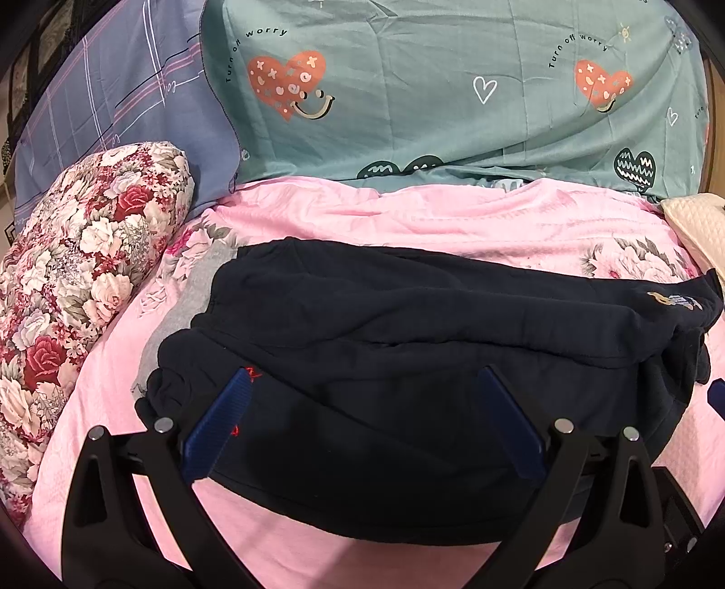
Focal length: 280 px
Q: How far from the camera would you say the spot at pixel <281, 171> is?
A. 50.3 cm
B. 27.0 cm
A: A
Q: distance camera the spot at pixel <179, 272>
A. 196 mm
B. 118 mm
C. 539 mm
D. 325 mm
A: D
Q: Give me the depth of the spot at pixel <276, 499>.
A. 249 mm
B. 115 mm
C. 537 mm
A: B
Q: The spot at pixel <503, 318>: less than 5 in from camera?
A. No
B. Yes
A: A
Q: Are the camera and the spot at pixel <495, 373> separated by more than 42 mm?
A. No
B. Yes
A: B
